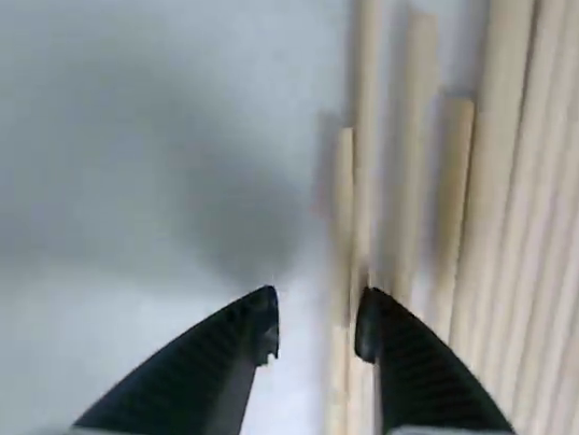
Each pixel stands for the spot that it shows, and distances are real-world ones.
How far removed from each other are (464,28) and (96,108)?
9.9cm

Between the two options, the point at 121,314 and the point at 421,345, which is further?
the point at 121,314

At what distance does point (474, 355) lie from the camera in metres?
0.161

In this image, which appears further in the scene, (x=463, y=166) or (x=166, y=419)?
(x=463, y=166)

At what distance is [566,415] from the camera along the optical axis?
172 millimetres

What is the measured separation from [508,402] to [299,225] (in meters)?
0.099

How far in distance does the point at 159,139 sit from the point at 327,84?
0.048m

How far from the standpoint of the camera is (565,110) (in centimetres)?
13.3

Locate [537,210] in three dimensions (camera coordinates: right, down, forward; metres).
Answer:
(0.074, -0.002, 0.144)

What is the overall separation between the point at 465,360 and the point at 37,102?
0.150 m

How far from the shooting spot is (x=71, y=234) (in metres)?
0.139

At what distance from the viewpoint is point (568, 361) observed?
0.163 meters

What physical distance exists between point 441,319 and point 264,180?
0.242 feet

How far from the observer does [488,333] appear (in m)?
0.158

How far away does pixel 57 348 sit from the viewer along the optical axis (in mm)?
151

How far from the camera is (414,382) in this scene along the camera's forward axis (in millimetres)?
94

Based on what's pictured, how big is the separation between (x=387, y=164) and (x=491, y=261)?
0.150 ft

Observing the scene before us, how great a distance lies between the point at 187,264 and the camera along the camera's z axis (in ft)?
0.475

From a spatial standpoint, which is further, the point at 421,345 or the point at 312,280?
the point at 312,280

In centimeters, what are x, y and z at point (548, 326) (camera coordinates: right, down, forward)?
(8.5, 3.6, 15.8)

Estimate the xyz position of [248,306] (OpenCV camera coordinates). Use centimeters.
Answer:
(-1.1, 2.3, 12.3)
